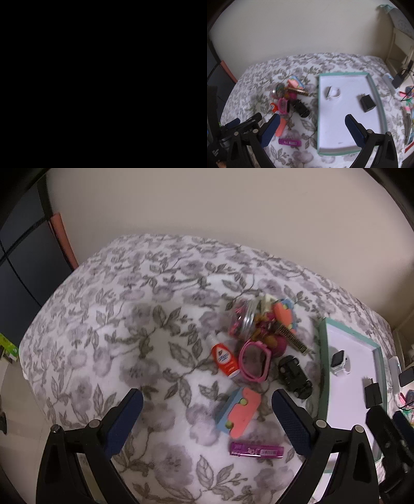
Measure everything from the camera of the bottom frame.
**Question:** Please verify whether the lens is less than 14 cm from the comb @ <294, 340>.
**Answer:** nope

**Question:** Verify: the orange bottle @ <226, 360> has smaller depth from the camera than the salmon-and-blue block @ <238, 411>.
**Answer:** nope

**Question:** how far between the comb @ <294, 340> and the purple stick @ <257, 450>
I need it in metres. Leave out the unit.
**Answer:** 0.181

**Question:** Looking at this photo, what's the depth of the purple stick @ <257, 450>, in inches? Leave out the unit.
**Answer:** 7.0

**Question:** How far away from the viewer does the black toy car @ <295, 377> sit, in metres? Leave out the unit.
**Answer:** 0.213

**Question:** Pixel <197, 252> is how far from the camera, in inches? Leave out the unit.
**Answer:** 16.4

